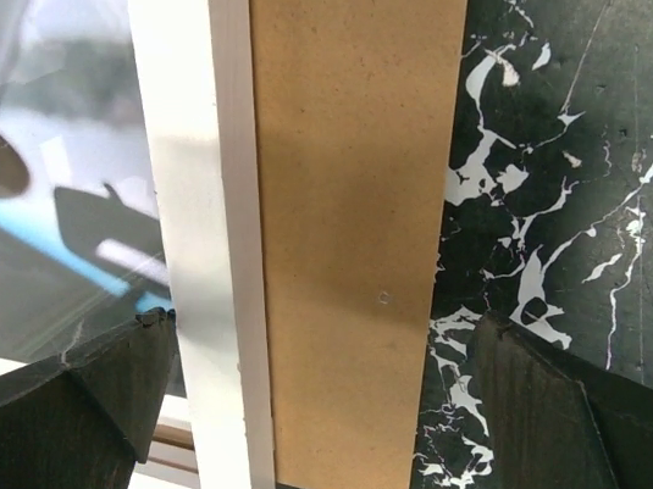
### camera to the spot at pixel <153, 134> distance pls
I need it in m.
0.133 m.

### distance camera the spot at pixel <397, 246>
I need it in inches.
6.0 in.

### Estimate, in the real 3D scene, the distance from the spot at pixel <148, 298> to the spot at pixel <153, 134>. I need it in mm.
76 mm.

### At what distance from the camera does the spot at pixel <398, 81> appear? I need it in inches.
5.3 in.

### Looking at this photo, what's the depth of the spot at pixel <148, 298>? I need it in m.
0.190 m.

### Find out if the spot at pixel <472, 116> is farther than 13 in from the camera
No.

